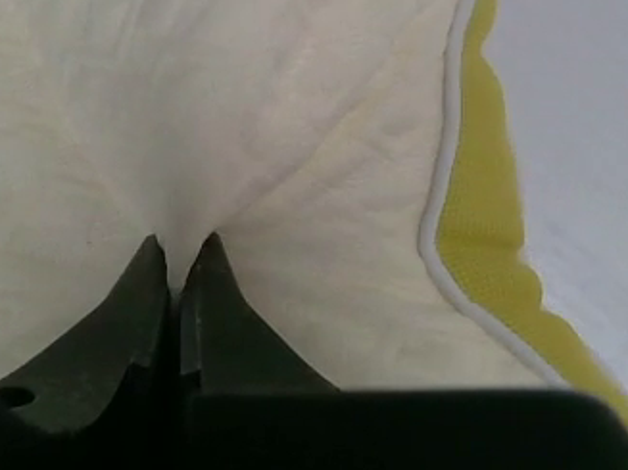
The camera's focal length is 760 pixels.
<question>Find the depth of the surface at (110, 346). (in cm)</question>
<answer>The depth is 9.1 cm.</answer>
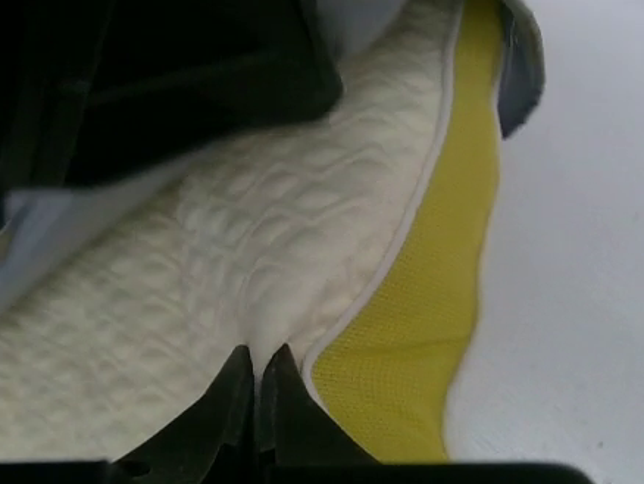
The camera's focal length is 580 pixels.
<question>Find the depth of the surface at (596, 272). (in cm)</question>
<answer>The depth is 34.5 cm.</answer>
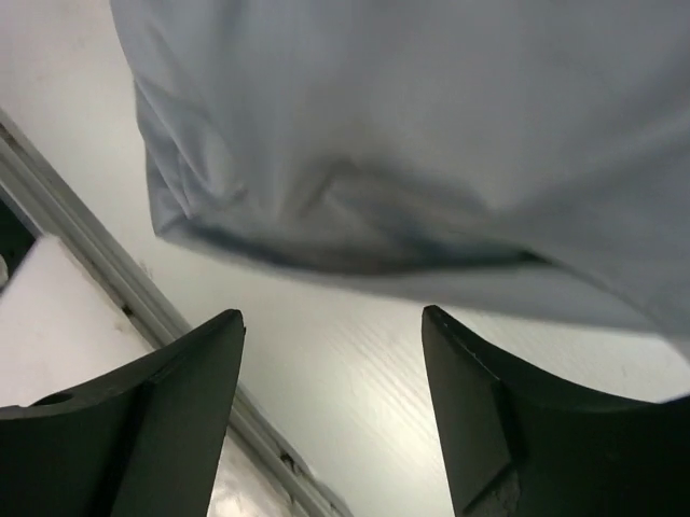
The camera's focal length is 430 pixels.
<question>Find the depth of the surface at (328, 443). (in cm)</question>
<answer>The depth is 25.9 cm.</answer>
